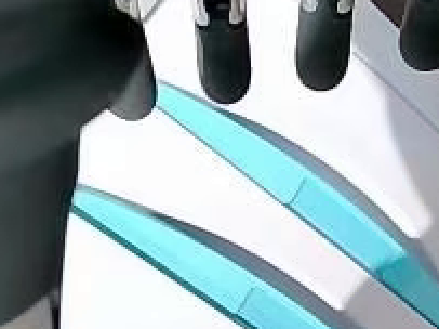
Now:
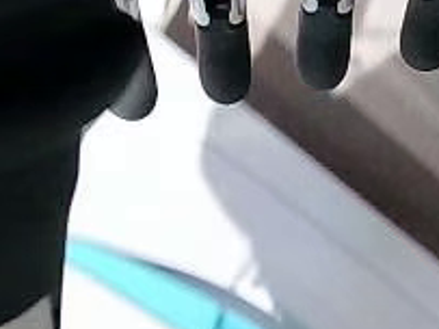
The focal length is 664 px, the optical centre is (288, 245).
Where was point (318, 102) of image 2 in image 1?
out of view
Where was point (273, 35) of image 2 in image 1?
out of view
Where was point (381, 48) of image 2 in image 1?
out of view
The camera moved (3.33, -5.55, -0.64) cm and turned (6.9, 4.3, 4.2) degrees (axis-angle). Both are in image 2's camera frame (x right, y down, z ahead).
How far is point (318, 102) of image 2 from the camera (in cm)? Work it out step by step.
Match in image 1: out of view, so can't triangulate
Depth by eye: about 90.1 cm
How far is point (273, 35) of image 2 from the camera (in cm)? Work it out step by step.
Match in image 1: out of view, so can't triangulate
Depth by eye: about 84.9 cm
